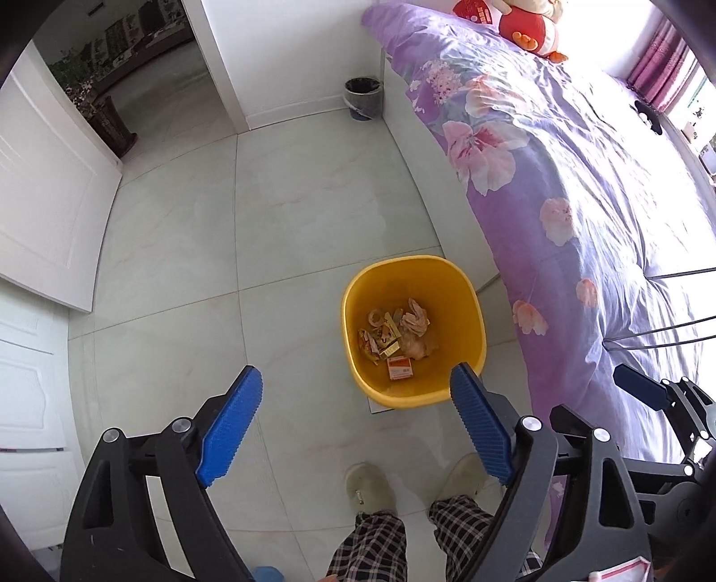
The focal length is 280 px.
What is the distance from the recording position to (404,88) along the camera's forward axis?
71.3cm

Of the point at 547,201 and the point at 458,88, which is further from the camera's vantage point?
the point at 458,88

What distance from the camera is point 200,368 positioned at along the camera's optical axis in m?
0.74

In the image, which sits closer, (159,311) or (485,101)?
(485,101)

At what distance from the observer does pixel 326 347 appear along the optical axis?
0.76m

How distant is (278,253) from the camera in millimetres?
848

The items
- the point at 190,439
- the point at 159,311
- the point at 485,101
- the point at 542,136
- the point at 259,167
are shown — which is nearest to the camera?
the point at 190,439

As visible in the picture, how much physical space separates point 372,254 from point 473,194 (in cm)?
42.6

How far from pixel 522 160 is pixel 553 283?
21.4cm

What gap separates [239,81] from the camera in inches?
30.61

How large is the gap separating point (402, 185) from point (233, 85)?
2.659 ft

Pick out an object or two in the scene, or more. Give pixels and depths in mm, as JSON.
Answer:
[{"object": "tiled floor", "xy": [179, 251], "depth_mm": 860}, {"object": "small red-and-white box", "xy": [399, 368], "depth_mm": 573}]

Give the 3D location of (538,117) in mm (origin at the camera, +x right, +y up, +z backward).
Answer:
(380, 371, -390)

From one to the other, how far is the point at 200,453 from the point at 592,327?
44.6 cm

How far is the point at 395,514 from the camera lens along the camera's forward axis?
0.58 metres

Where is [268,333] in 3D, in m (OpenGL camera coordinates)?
(-0.260, -0.113, -0.773)

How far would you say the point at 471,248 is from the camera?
2.118 feet

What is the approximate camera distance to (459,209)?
65.5cm
